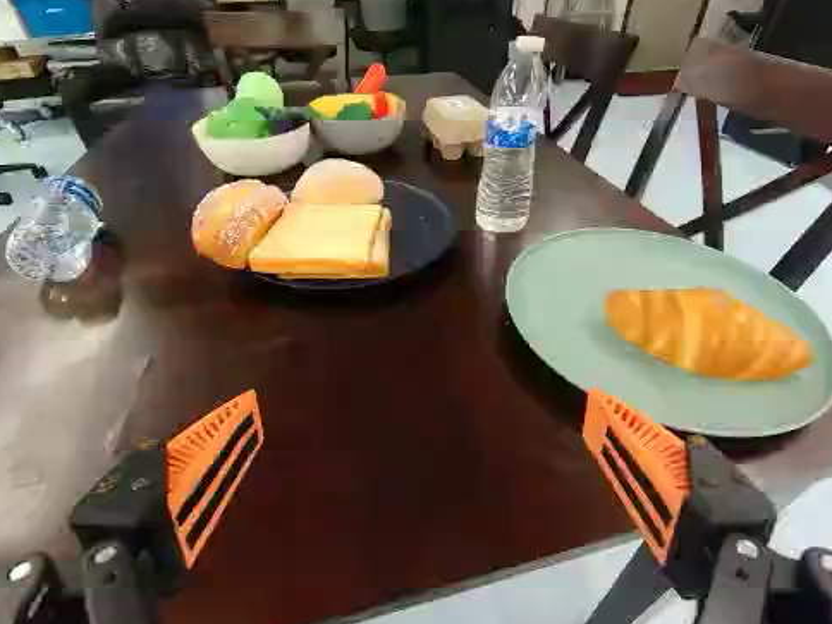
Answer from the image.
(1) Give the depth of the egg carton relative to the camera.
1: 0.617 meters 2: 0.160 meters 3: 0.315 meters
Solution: 1: 0.617 meters
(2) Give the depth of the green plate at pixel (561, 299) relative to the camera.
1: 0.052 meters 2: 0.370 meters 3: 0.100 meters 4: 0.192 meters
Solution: 2: 0.370 meters
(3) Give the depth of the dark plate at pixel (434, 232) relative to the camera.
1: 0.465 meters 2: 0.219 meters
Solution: 1: 0.465 meters
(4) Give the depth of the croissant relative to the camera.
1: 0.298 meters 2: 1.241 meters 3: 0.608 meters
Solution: 1: 0.298 meters
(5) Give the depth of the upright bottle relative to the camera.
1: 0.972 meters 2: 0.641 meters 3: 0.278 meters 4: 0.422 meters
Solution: 4: 0.422 meters
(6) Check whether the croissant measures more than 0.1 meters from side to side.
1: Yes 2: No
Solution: 2: No
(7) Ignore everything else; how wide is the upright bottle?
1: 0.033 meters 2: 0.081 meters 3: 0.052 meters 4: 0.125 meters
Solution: 3: 0.052 meters
